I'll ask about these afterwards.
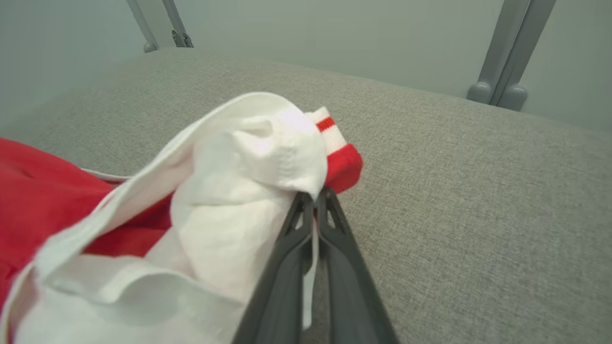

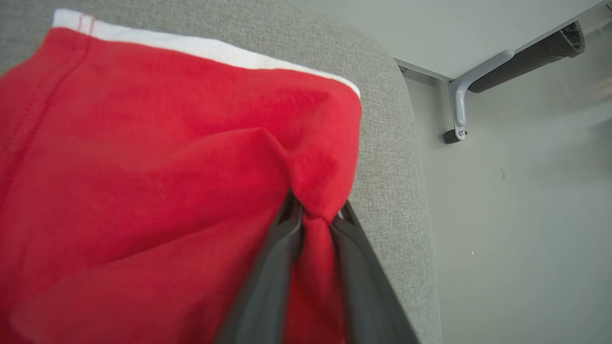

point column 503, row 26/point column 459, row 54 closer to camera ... Point column 503, row 26
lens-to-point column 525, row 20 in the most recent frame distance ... 19 inches
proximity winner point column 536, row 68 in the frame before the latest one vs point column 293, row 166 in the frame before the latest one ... Point column 293, row 166 in the frame before the latest one
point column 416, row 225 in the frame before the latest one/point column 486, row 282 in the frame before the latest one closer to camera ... Point column 486, row 282 in the frame before the latest one
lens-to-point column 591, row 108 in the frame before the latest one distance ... 17 inches
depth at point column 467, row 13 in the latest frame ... 19 inches
